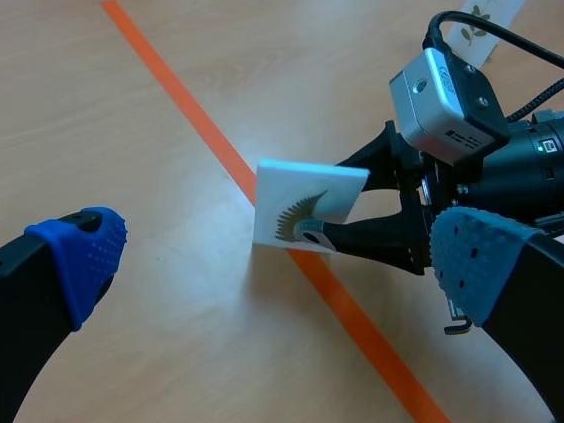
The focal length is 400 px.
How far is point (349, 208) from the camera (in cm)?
25.1
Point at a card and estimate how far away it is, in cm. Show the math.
Pixel: (294, 191)
Opposite edges: (256, 201), (349, 211)
Span in pixels = √((349 − 256)² + (211 − 201)²) = 94 px
True span ≈ 6.1 cm
Distance from the camera = focal length × true span ÷ span in pixels = 400 × 6.1 ÷ 94 = 26.0 cm
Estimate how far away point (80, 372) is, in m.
0.251
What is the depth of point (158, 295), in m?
0.280
